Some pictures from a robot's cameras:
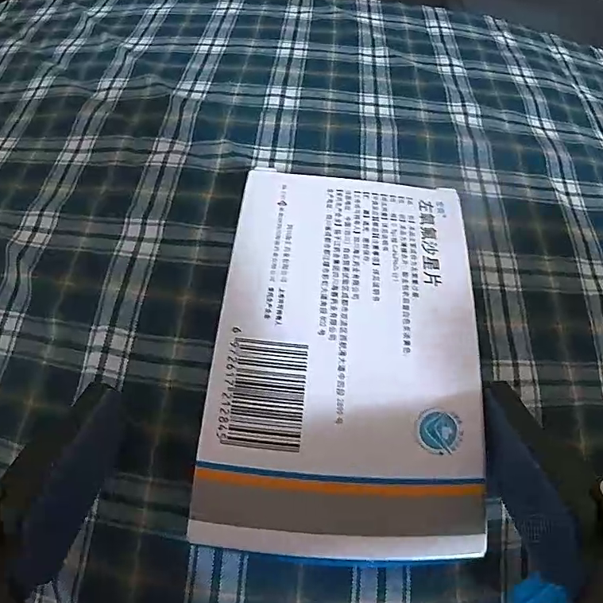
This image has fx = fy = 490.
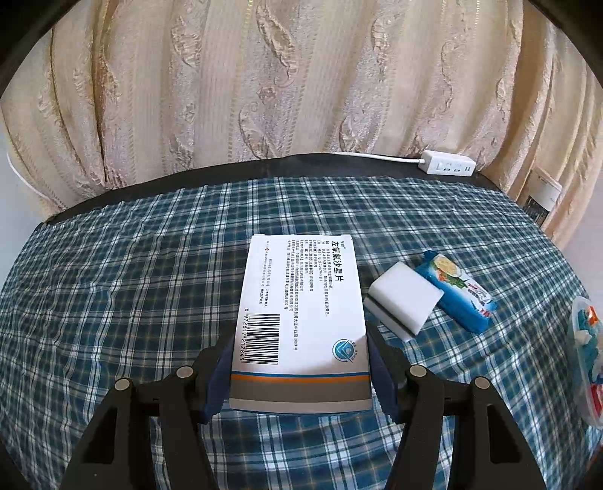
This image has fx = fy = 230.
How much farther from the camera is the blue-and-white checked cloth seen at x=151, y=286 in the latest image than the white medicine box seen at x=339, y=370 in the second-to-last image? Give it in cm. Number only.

8.4

